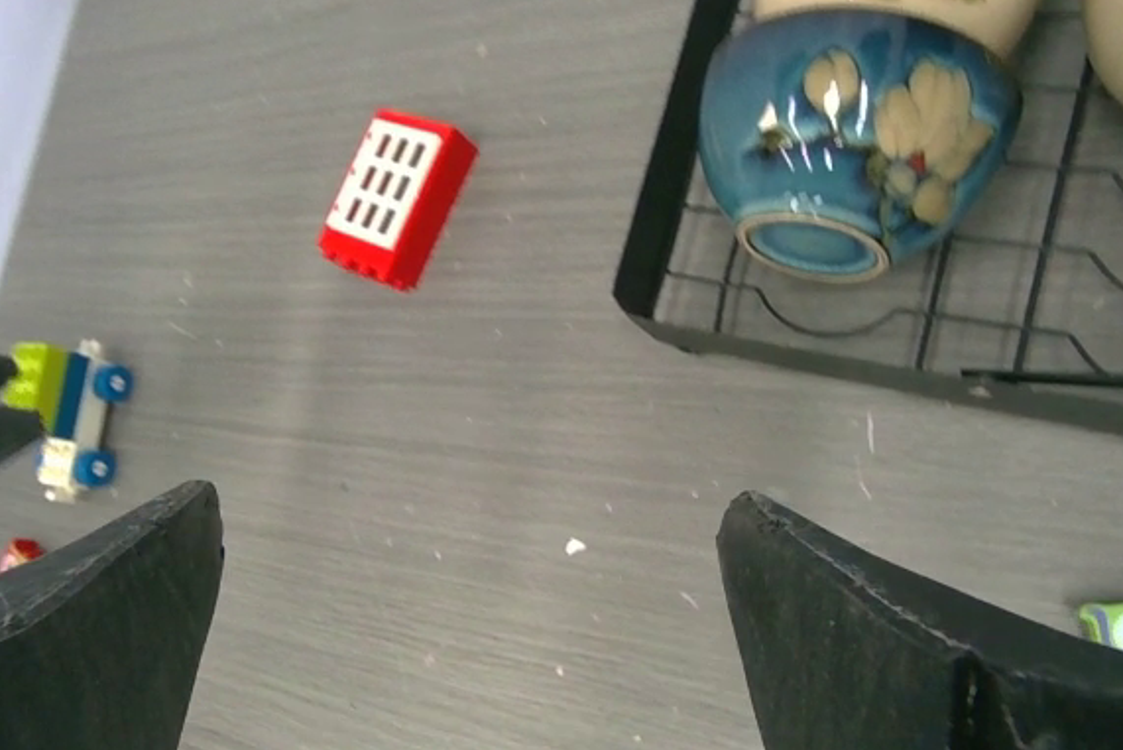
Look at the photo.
The toy car at (69,386) and the dark blue bowl at (862,105): which of them is farther from the lens?

the toy car

What distance is there between the toy car at (69,386) and the dark blue bowl at (862,105)?

540 mm

will need to grip the dark blue bowl at (862,105), how wide is it

108 mm

